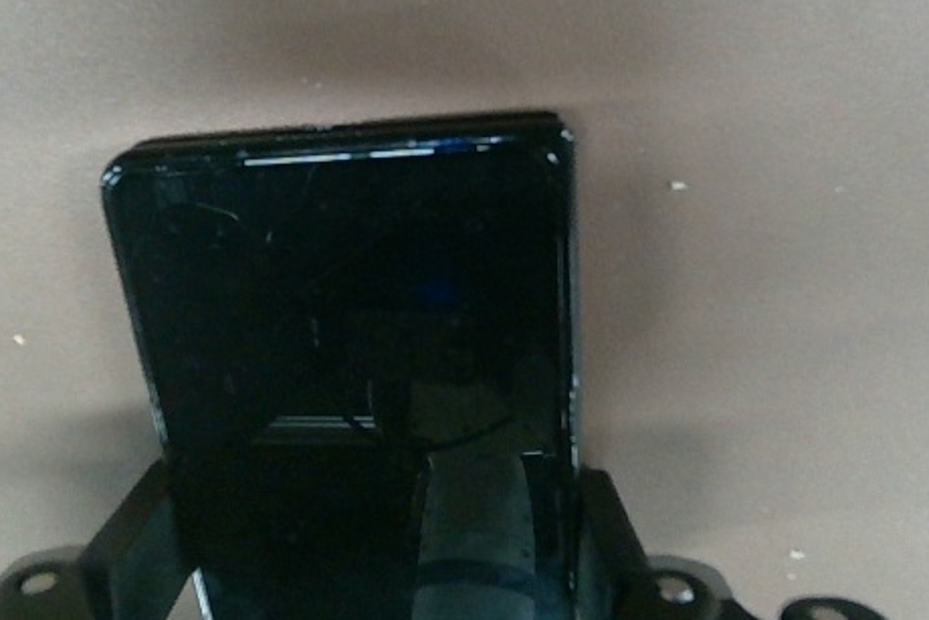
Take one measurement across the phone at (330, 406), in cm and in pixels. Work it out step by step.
Real size ≈ 7.0 cm
Edge pixels: (154, 409), (576, 402)
Apparent size = sqrt((576 - 154)^2 + (409 - 402)^2) = 422 px
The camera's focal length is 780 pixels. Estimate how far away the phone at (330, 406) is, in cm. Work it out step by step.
Distance from the camera = focal length * real size / apparent size = 780 * 7.0 / 422 = 12.9 cm
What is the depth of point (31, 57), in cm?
11.9
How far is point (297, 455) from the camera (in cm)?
13.1
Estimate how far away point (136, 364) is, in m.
0.139
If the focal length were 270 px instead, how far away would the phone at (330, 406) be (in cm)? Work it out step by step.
Distance from the camera = focal length * real size / apparent size = 270 * 7.0 / 422 = 4.5 cm
